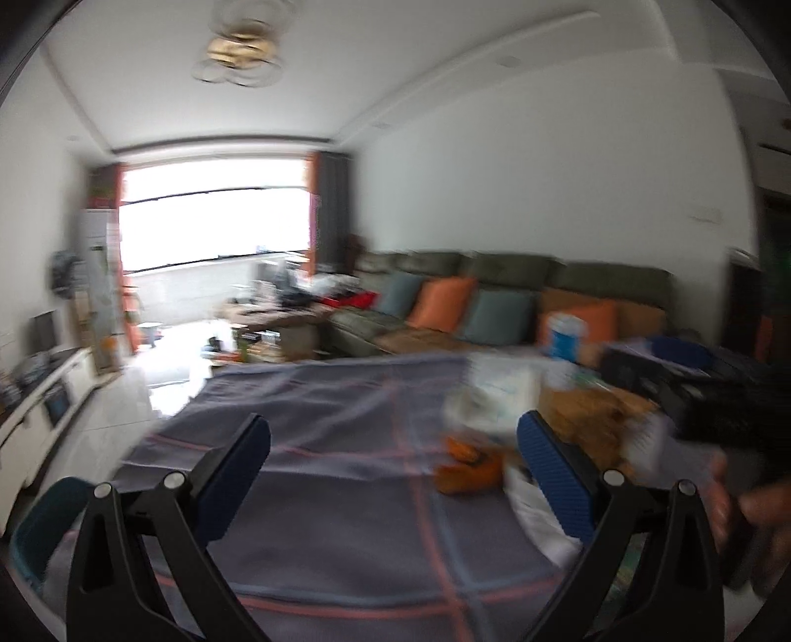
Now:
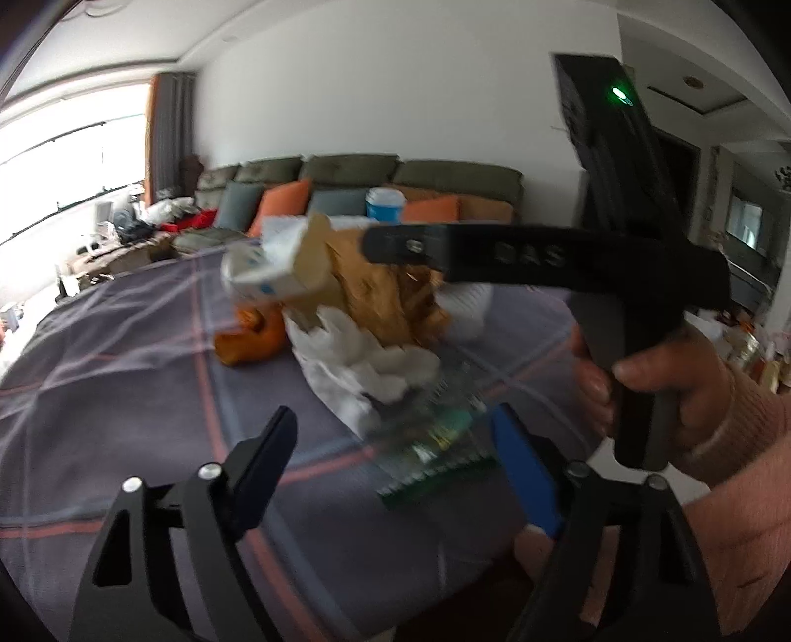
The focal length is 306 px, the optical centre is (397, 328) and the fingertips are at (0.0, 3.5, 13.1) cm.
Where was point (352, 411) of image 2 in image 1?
[557, 548]
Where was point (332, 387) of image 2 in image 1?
[548, 530]
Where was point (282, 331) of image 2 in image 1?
[498, 472]
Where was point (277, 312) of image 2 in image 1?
[497, 456]
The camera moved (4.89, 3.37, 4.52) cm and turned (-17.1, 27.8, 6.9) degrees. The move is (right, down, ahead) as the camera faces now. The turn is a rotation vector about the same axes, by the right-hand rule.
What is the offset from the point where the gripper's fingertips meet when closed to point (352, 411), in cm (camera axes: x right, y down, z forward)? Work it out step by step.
In image 1: (557, 548)
Lens distortion: too large to triangulate
Depth ≈ 14.2 cm
Right of the camera ≈ -2.2 cm
Down from the camera ≈ 4.0 cm
Offset = (right, down, depth) − fingertips = (-2.2, 4.0, 14.2) − (0.0, 3.5, 13.1) = (-2.2, 0.5, 1.1) cm
Is that point where the fingertips would close? maybe
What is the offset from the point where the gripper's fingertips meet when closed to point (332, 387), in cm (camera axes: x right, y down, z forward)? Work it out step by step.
In image 1: (548, 530)
Lens distortion: too large to triangulate
Depth ≈ 14.9 cm
Right of the camera = (x − centre x) × depth / focal length = (332 − 397) × 14.9 / 306 = -3.2 cm
Down from the camera = (y − centre y) × depth / focal length = (387 − 328) × 14.9 / 306 = 2.9 cm
Offset = (right, down, depth) − fingertips = (-3.2, 2.9, 14.9) − (0.0, 3.5, 13.1) = (-3.2, -0.6, 1.8) cm
Is that point where the fingertips would close? no
